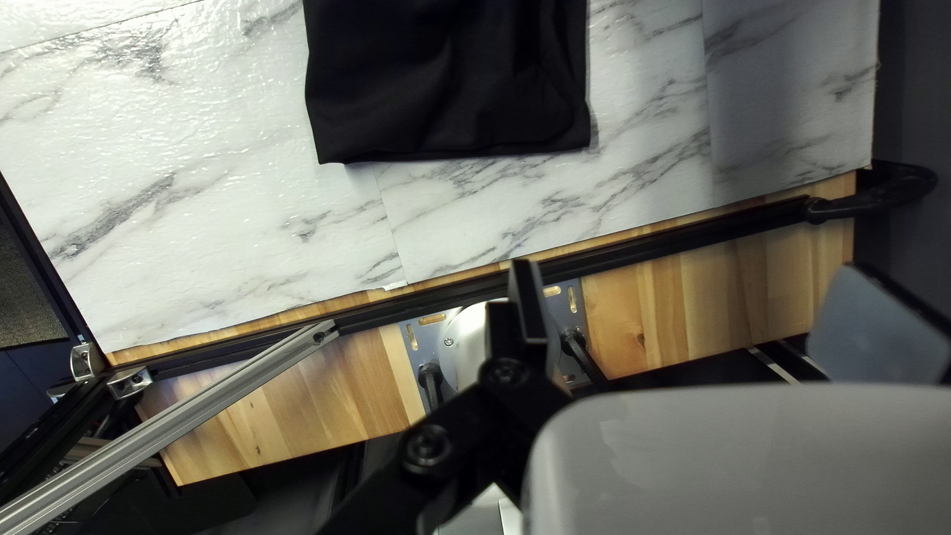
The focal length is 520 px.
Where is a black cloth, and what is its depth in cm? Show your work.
Position in the image: (447, 77)
Endpoints: (306, 81), (585, 77)
Apparent span = √((585 - 306)² + (81 - 77)²) = 279 px
Physical span ≈ 23.6 cm
Distance = focal length · physical span / apparent span = 520 · 23.6 / 279 = 44.0 cm
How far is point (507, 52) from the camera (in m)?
0.424
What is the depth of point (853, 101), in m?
0.476
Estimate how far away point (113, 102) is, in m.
0.432
